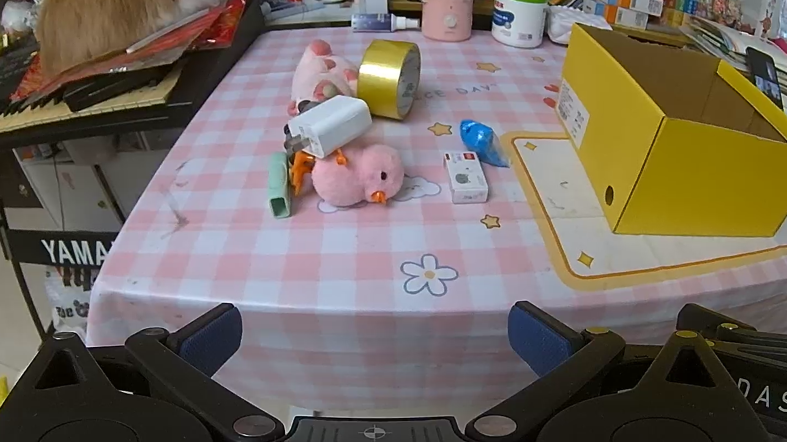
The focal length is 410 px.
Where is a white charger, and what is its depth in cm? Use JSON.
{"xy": [328, 126], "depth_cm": 29.9}
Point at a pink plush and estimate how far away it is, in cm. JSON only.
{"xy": [320, 75], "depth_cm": 39.1}
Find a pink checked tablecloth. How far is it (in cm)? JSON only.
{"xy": [320, 262], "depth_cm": 29.9}
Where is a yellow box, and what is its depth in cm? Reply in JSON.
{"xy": [672, 140], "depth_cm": 24.5}
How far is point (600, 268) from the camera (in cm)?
28.8
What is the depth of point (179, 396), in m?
0.066
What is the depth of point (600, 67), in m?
0.336
